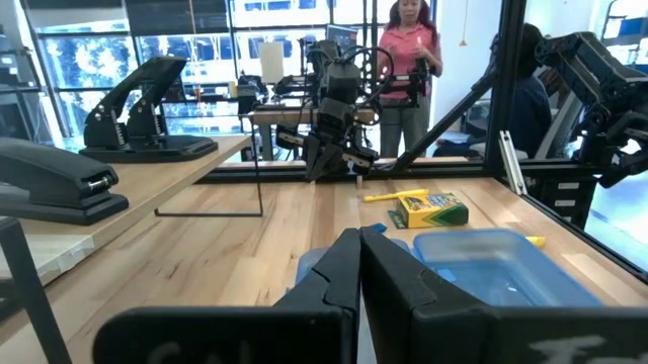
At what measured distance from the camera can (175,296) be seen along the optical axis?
385 millimetres

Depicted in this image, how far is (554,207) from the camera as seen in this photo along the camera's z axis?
78.2cm

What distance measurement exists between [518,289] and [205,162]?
40.1 cm

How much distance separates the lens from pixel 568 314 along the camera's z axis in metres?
0.035

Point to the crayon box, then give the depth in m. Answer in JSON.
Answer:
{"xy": [428, 210], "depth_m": 0.539}

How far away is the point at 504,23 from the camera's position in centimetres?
66.1

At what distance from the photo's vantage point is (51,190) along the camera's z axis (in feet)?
0.772

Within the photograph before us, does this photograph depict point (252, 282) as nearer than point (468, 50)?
Yes

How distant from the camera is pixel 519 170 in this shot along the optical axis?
69.0cm

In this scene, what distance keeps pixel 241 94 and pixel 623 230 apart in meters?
3.576

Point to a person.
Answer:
[407,61]

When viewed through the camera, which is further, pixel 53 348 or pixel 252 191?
pixel 252 191

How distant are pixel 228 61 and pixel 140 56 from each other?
106.1 centimetres

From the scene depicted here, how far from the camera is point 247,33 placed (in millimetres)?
3741

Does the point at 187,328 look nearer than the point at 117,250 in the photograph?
Yes

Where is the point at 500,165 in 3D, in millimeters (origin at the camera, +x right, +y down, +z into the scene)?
(397, -46, 746)

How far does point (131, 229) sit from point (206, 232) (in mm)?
134

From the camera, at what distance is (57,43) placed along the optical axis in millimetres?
3753

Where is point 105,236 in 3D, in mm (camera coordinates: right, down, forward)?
(-158, 36, 232)
